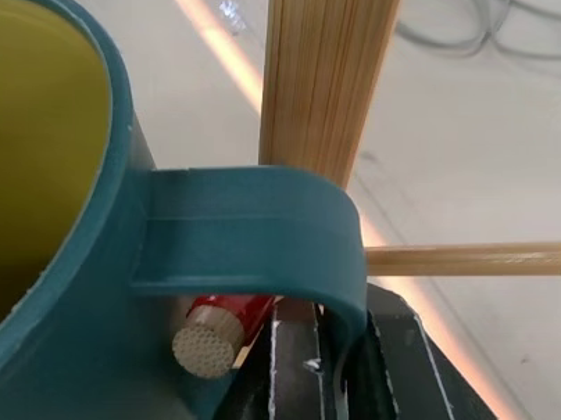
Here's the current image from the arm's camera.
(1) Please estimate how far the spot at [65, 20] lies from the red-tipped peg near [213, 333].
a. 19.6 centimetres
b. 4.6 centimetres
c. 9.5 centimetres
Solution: b.
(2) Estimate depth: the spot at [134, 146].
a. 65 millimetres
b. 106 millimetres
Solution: a.
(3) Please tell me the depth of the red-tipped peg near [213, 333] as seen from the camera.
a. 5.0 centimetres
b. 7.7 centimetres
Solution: b.
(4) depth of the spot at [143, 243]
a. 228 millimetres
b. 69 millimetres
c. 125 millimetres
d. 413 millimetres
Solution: b.
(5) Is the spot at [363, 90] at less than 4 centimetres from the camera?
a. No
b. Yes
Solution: a.
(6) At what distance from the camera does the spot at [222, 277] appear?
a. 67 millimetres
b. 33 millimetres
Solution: a.
